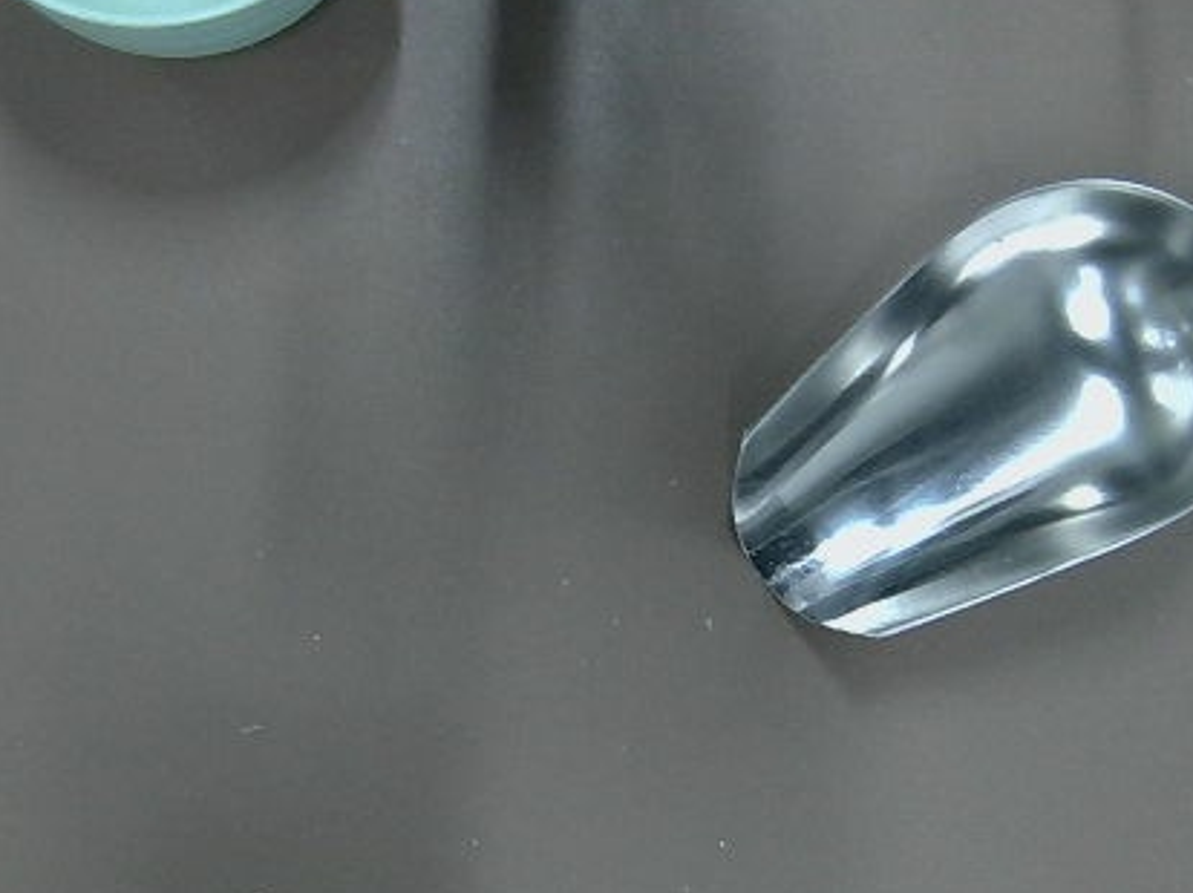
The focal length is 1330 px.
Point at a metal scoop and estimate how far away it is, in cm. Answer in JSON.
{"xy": [1064, 381], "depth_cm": 36.4}
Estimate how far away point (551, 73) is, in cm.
41.2
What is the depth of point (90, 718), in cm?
38.7
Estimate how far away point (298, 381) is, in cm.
40.1
